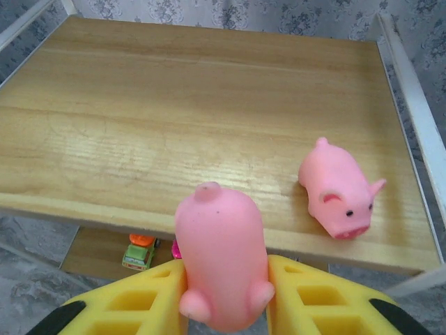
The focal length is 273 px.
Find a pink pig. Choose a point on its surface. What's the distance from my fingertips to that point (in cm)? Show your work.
Where the fingertips would meet: pixel (226, 271), depth ≈ 9.3 cm
Pink pig: pixel (220, 251), depth ≈ 7.7 cm
Forward = object depth − fingertip depth = 7.7 − 9.3 = -1.6 cm
Right of the fingertips ≈ -0.2 cm
Down from the fingertips ≈ -1.2 cm
Distance = √(forward² + right² + down²) = √((-1.6)² + (-0.2)² + (-1.2)²) = 2.0 cm
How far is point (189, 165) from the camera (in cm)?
16.3
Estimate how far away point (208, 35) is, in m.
0.243
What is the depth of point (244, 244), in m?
0.078
